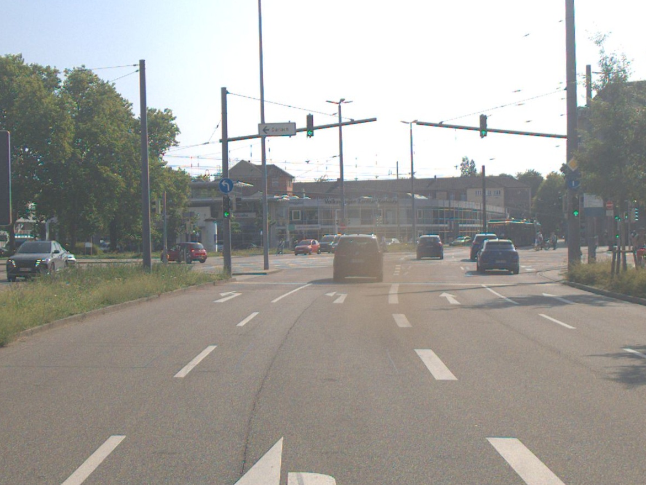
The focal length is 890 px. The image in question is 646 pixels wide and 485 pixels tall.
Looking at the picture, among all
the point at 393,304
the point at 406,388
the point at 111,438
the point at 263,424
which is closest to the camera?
the point at 111,438

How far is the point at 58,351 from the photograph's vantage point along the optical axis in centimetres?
1238

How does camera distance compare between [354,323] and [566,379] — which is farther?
[354,323]

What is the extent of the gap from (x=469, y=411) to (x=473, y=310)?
11.6 metres

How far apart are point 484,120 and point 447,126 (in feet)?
4.70

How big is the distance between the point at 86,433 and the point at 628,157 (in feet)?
78.1

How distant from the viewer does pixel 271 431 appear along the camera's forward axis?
7.35 m

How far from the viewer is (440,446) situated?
6.88 meters

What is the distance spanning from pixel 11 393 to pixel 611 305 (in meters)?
16.3

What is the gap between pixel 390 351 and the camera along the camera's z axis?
12659 mm

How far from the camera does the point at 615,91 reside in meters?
27.6

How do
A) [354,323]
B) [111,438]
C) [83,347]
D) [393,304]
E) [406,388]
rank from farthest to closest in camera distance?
[393,304] > [354,323] > [83,347] > [406,388] > [111,438]

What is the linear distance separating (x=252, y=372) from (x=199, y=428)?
3.18 meters

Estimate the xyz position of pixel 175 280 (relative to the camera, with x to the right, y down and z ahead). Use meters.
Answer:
(-4.06, 1.00, 24.32)

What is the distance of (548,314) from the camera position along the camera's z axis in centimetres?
1881

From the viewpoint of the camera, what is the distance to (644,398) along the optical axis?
909cm

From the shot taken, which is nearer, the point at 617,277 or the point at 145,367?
the point at 145,367

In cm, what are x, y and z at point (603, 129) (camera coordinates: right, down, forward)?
(837, -321, 2709)

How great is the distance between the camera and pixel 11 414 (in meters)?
7.95

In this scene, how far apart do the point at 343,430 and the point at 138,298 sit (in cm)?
1422

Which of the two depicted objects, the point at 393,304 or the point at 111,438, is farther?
the point at 393,304

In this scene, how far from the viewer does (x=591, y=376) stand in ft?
34.5

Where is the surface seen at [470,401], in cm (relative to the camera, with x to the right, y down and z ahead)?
(143, 148, 874)
